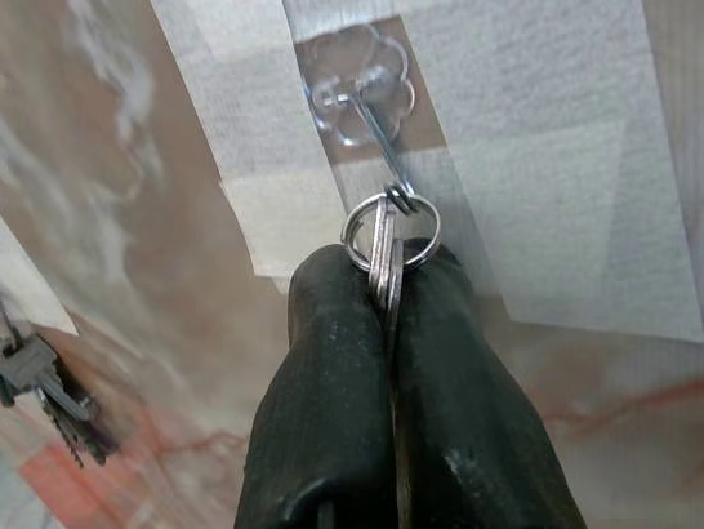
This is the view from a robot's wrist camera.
Q: Pixel [215, 518] farther than pixel [703, 511] by (inches)? Reply in plain English.
A: 5.6 inches.
Q: Pixel [57, 146] is how far from the camera (inches)? Reply in plain English.
A: Maybe 6.0 inches.
Q: How far is it from pixel [471, 275] over to the keys located at [387, 261] (inches)? Reply in plain English.
A: About 0.9 inches apart.
Q: Which is closest to the camera between the keys located at [387, 261] and pixel [36, 192]? Reply in plain English.
A: The keys located at [387, 261] is closer to the camera.
Q: Which is more close to camera, pixel [673, 244] or pixel [143, 307]? Reply in plain English.
A: It's pixel [673, 244].
Q: How far away does pixel [471, 275] sit from the point where this was shot (inches)? Reply in plain English.
A: Approximately 4.3 inches.
Q: Tell me how far it is between pixel [215, 518] and pixel [143, 307]. Answer in inches. Reply in plain English.
A: About 5.5 inches, straight-line.
